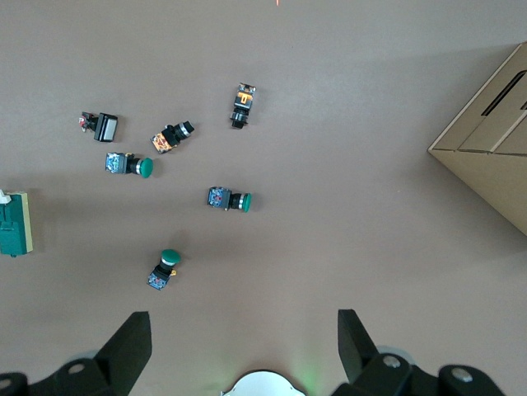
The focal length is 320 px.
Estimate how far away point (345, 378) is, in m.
0.701
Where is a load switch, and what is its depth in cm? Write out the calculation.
Position in the image: (16, 225)
Opposite edges: (16, 192), (16, 256)
Size in the image = 256 - 192 = 64 px
Real size ~ 12.5 cm
Depth = focal length * real size / size in the image = 320 * 12.5 / 64 = 62.5 cm
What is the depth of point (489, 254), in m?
0.644
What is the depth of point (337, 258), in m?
0.648
